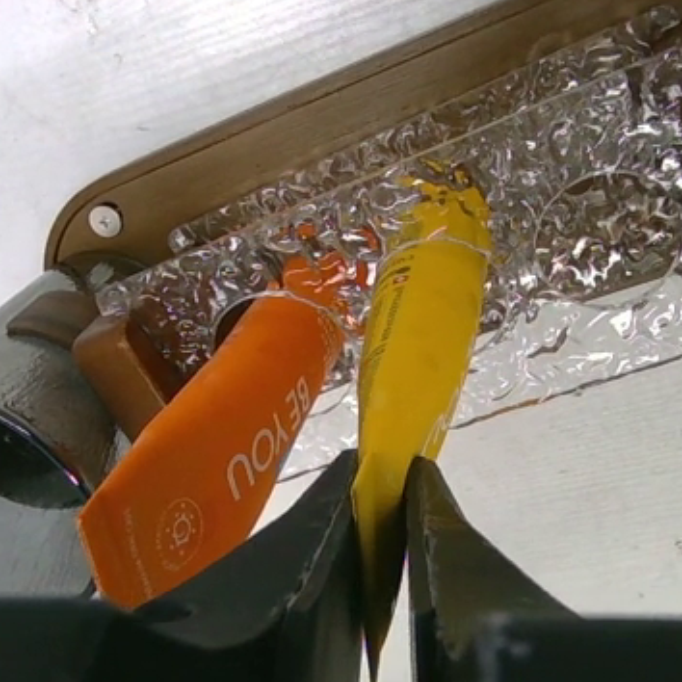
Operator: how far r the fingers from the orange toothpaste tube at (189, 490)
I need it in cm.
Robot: roughly 3.9 centimeters
